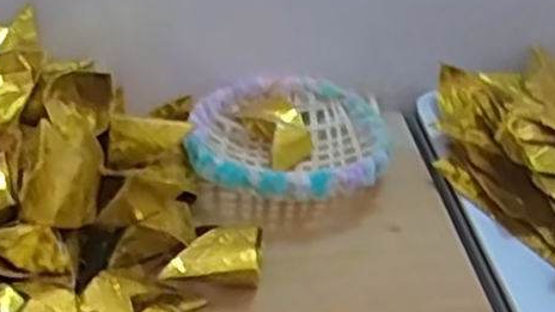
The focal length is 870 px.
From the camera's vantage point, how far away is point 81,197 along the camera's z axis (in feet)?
1.37

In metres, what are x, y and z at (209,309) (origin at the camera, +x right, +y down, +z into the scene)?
(-0.034, 0.077, 0.444)

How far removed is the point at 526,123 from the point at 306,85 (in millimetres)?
145

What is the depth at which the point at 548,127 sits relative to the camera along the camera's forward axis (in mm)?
497

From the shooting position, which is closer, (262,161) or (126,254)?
(126,254)

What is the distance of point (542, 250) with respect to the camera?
471 millimetres

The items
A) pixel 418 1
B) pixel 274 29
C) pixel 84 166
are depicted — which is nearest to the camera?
pixel 84 166

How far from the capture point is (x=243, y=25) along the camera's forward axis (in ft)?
3.73

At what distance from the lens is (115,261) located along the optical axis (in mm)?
468

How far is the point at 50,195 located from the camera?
415 mm

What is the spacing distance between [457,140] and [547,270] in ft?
0.37

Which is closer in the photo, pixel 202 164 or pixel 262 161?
pixel 202 164

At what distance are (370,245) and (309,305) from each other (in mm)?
58

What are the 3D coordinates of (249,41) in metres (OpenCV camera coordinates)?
(-0.036, -0.150, 1.141)

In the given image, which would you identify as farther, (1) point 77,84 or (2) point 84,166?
(1) point 77,84

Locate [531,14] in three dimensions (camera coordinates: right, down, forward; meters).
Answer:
(0.269, -0.150, 0.905)

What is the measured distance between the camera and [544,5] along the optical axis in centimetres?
88.6

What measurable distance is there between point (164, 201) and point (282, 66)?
682 millimetres

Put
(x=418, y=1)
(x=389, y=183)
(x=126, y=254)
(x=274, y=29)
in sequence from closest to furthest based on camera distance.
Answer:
(x=126, y=254), (x=389, y=183), (x=418, y=1), (x=274, y=29)

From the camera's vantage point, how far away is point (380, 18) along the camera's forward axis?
1051mm

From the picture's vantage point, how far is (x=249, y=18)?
1131 millimetres

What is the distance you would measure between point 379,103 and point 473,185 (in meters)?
0.11

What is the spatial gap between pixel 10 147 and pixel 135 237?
3.06 inches
